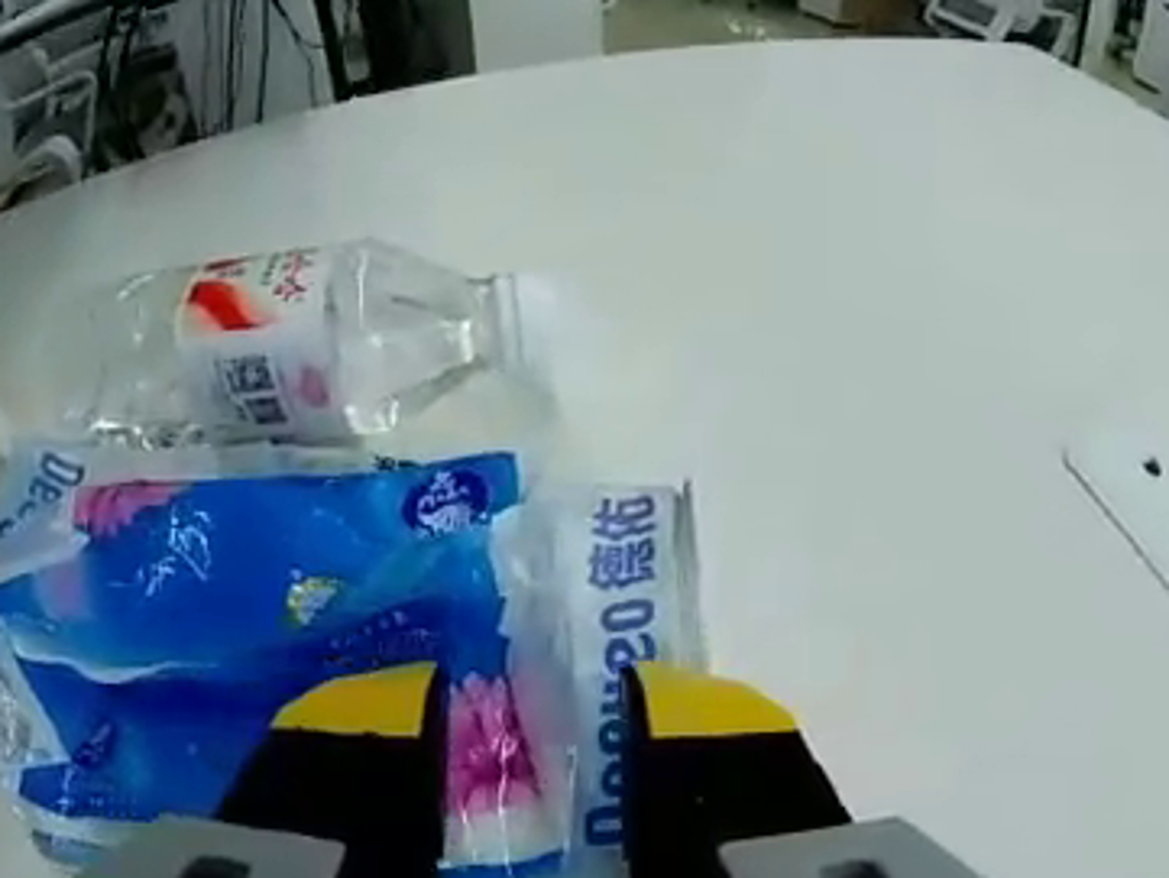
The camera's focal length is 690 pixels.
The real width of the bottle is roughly 0.057 metres.
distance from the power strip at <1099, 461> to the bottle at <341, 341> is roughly 0.260 metres
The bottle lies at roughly 0.187 metres from the camera.
